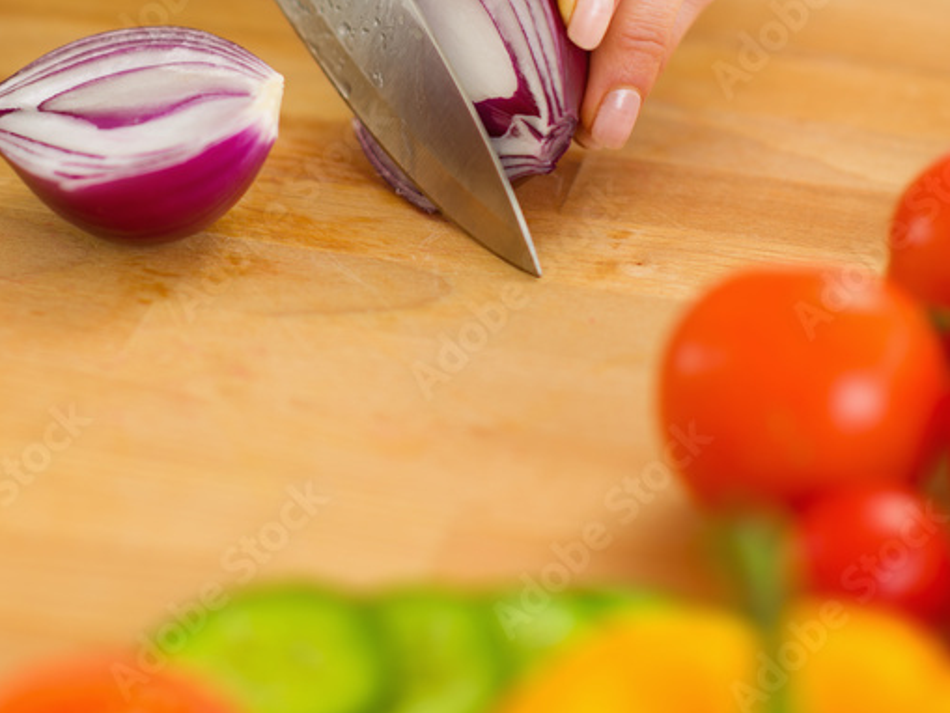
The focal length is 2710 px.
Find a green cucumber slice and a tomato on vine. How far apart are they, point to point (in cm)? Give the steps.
Green cucumber slice: at (288, 663), depth: about 54.9 cm
Tomato on vine: at (801, 387), depth: about 59.5 cm
Offset across the image: about 12.1 cm
Depth offset = 59.5 - 54.9 = 4.6 cm
Total distance = sqrt(offset across the image^2 + depth offset^2) = sqrt(12.1^2 + 4.6^2) = 12.9 cm
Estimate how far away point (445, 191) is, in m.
0.72
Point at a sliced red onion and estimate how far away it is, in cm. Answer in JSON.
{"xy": [139, 129], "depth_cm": 69.3}
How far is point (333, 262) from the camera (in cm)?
71.5
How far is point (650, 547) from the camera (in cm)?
61.0
